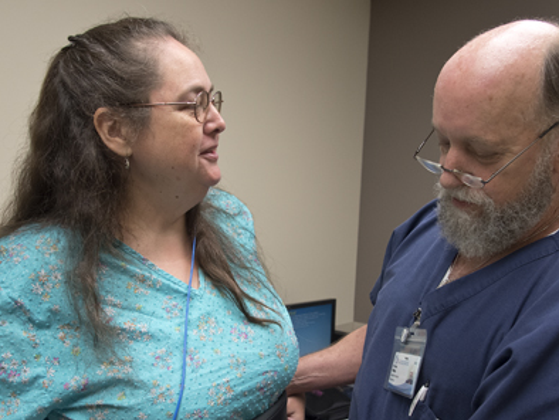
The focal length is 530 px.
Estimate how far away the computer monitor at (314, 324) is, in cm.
248.1
